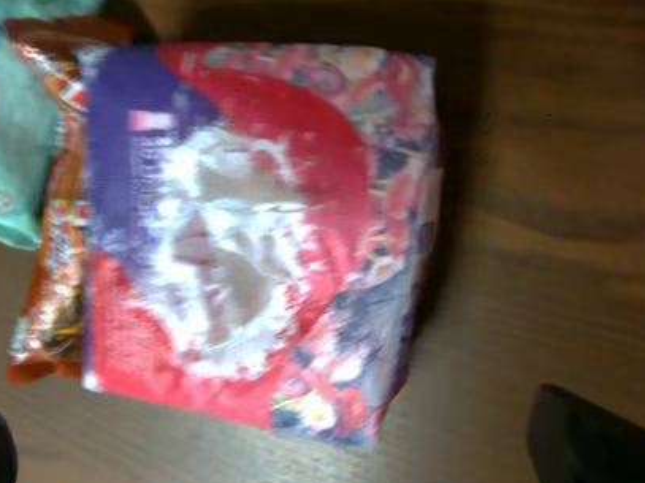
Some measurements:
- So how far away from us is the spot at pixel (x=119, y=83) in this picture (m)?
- Approx. 0.165 m
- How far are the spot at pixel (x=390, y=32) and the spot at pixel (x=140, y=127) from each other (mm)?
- Approx. 99 mm
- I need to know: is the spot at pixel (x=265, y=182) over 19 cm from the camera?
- No
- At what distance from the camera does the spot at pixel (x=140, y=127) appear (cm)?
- Approx. 16.2 cm
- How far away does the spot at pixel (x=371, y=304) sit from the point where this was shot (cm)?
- Approx. 16.0 cm
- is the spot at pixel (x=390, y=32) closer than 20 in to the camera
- Yes
